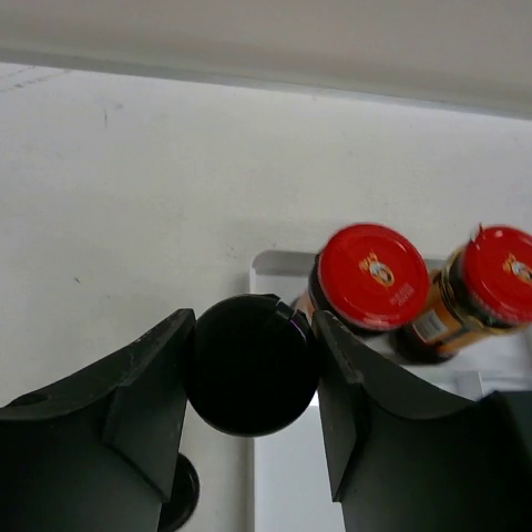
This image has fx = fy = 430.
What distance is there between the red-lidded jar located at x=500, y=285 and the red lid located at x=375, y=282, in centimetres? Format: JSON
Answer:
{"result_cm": 7.9}
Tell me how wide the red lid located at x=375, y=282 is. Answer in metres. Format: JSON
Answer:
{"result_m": 0.065}
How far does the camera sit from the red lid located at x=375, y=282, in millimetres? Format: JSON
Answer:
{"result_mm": 247}
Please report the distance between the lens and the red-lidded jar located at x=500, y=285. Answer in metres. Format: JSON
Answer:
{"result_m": 0.258}
